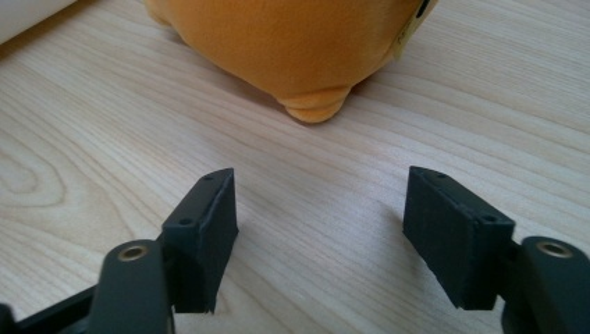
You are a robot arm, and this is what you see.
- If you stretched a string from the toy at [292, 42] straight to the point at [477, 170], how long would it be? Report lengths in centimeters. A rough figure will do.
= 9
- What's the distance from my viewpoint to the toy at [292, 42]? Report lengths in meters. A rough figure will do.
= 0.09
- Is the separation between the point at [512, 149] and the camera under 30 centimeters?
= Yes
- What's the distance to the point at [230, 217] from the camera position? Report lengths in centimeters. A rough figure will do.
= 8
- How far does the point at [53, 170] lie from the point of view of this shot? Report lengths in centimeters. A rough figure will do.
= 12
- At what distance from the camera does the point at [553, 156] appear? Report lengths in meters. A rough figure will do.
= 0.12
